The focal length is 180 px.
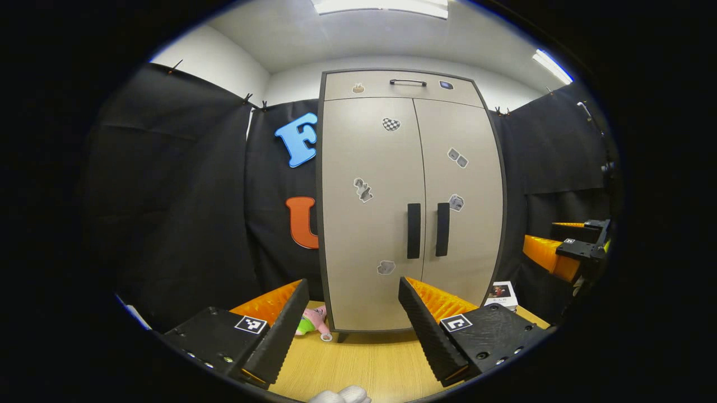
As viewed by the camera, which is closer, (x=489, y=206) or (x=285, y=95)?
(x=489, y=206)

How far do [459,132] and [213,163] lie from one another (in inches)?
36.88

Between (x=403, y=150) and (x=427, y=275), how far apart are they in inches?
14.36

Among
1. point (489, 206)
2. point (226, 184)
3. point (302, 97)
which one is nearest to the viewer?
point (489, 206)

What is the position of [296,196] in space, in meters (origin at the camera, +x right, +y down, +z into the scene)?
(-0.318, -0.049, 0.897)

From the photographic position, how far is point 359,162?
1.358 ft

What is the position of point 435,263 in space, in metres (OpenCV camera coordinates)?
(0.201, 0.172, 0.408)

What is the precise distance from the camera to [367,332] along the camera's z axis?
0.456 metres

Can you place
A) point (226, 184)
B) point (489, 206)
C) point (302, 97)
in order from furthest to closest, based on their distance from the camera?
point (302, 97) > point (226, 184) > point (489, 206)

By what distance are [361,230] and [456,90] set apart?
0.547 meters

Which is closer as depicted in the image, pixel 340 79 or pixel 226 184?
pixel 340 79

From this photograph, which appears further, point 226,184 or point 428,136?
point 226,184

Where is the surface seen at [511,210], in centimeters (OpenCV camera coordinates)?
(97.1, 4.5, 82.4)

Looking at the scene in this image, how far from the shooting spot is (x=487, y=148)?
36.3cm

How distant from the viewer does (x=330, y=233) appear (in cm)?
42.9

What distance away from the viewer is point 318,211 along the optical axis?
42.9cm

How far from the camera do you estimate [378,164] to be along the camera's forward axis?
1.347 feet

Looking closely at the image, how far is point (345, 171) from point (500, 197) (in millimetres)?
413

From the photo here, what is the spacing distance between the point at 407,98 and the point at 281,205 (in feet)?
2.624

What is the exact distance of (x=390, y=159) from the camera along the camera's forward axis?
0.408 metres

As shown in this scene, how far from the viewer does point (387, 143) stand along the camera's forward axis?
406mm

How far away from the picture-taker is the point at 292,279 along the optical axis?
885mm

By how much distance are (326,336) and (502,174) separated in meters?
0.898
